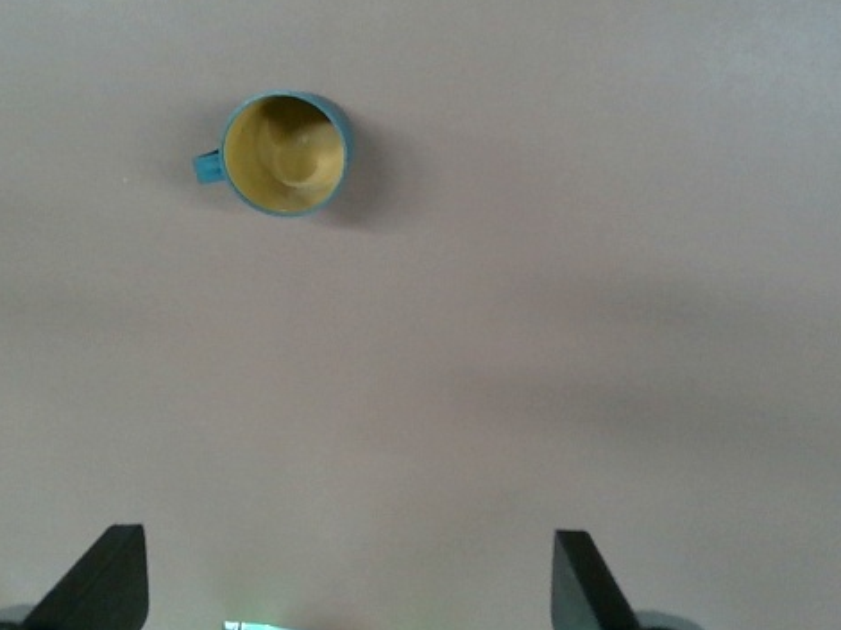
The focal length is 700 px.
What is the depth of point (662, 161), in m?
0.533
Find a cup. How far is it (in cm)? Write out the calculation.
Pixel: (283, 151)
Edges: (226, 123), (342, 176)
Apparent span = sqrt((342 - 226)**2 + (176 - 123)**2) = 128 px
Physical span ~ 10.0 cm
Depth = focal length * physical span / apparent span = 700 * 10.0 / 128 = 54.7 cm
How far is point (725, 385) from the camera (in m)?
0.585
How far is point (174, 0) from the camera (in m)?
0.508
